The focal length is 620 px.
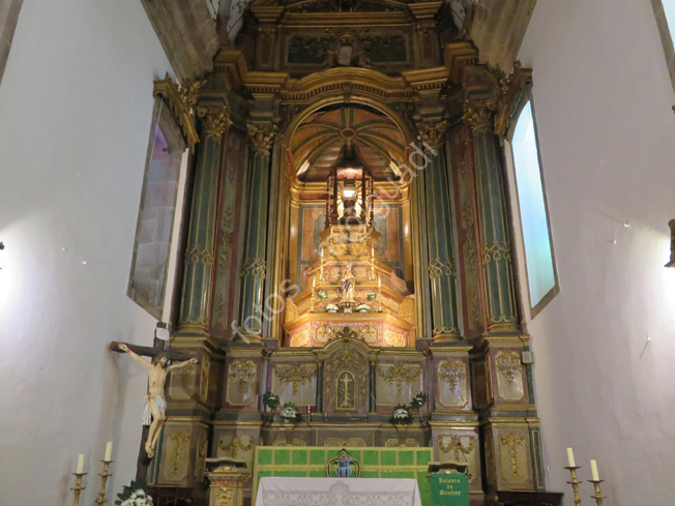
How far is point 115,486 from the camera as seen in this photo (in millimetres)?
7626

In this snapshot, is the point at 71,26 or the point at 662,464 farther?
the point at 71,26

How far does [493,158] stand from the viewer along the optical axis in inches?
430

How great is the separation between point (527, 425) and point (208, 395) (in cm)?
496

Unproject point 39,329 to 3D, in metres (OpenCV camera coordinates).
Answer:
(-2.87, 0.74, 5.94)

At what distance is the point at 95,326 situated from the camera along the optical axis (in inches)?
282

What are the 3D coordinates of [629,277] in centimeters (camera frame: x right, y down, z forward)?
(275, 23, 581)

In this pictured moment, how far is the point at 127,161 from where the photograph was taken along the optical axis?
8.34m

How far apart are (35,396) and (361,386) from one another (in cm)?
561

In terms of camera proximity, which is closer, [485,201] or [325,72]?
[485,201]

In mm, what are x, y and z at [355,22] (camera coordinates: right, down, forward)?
(394, -5020, 13419)

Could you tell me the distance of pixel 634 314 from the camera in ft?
18.8

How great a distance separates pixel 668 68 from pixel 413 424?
672 cm

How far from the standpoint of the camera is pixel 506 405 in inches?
364

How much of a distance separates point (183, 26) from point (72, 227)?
5055mm

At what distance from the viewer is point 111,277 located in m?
7.67

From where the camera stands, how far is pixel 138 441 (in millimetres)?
8423

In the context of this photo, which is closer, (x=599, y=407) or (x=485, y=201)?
(x=599, y=407)

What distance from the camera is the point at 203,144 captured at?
1146cm

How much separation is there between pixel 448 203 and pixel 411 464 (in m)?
5.11

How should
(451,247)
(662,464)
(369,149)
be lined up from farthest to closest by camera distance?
(369,149)
(451,247)
(662,464)

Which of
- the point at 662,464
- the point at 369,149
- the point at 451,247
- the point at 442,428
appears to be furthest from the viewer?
the point at 369,149

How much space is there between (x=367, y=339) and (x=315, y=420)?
2.59 m
